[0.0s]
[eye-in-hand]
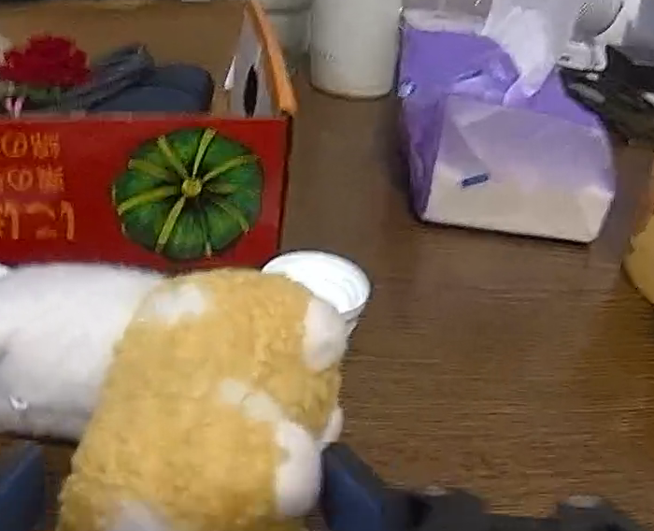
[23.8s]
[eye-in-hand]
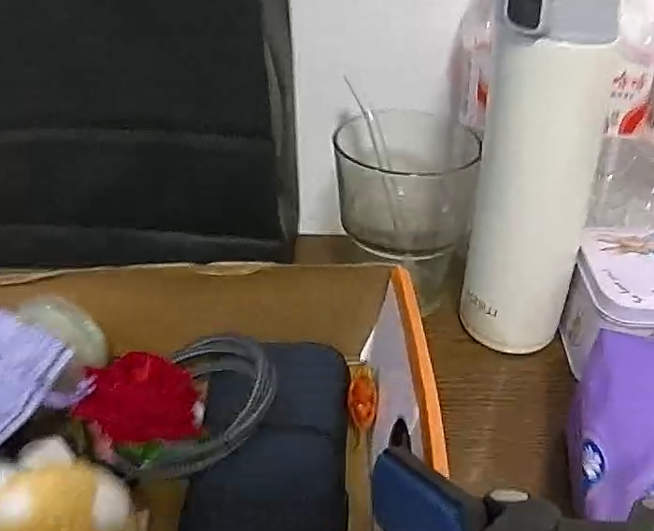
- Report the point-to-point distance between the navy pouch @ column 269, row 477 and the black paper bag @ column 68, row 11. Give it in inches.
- 9.8 inches
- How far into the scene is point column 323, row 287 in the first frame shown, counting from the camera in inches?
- 10.2 inches
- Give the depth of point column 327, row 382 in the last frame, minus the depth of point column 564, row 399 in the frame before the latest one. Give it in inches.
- 3.8 inches
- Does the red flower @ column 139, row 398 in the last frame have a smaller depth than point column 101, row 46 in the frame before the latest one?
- yes
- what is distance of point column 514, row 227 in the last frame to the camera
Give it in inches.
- 14.3 inches
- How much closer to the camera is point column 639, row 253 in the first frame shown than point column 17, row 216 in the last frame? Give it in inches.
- 3.0 inches
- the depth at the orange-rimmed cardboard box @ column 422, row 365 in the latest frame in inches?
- 11.6 inches
